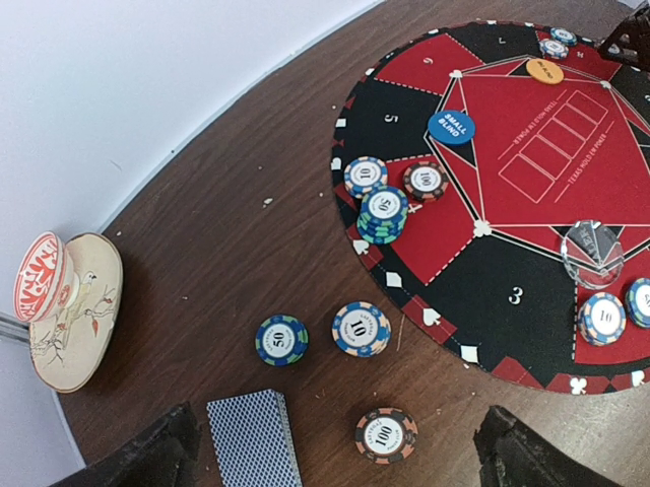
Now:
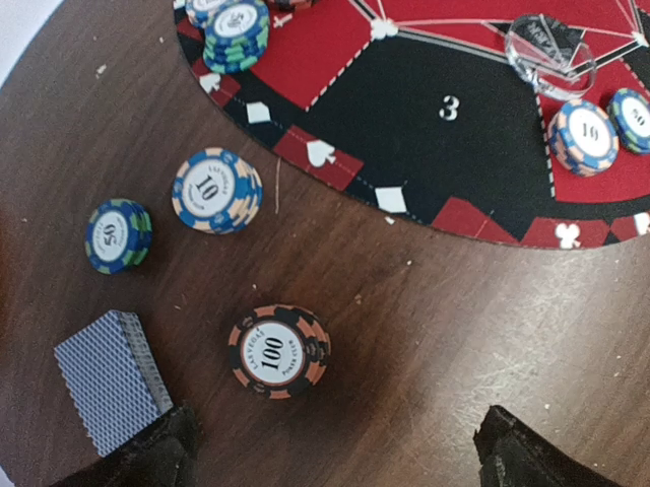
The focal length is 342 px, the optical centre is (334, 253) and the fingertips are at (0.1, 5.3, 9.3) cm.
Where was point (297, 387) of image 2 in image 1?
[394, 458]
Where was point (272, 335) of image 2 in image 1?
[386, 425]
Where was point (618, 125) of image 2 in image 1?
[630, 308]
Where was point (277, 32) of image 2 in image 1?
[411, 218]
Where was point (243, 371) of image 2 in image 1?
[362, 444]
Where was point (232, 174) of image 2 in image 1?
[376, 323]
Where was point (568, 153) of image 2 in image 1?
[587, 332]
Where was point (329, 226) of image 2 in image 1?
[429, 364]
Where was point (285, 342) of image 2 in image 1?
[393, 431]
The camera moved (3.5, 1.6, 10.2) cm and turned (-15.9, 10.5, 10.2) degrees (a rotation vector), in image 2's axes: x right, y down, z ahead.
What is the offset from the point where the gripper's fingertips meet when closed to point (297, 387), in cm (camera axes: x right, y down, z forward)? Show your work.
In image 1: (394, 458)
Lens distortion: too large to triangulate
Estimated depth ≈ 13.4 cm
Right of the camera ≈ -1.6 cm
Down from the camera ≈ 5.5 cm
From the fingertips = (right, down, depth) - fingertips = (-1.6, 5.5, 13.4) - (0.1, 5.3, 9.3) = (-1.7, 0.2, 4.1) cm
Between the fingers? no
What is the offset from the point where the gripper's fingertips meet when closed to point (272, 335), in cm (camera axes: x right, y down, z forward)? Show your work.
In image 1: (386, 425)
Lens distortion: too large to triangulate
Estimated depth ≈ 13.7 cm
Right of the camera ≈ -2.6 cm
Down from the camera ≈ 3.4 cm
From the fingertips = (right, down, depth) - fingertips = (-2.6, 3.4, 13.7) - (0.1, 5.3, 9.3) = (-2.7, -1.9, 4.4) cm
Between the fingers? no
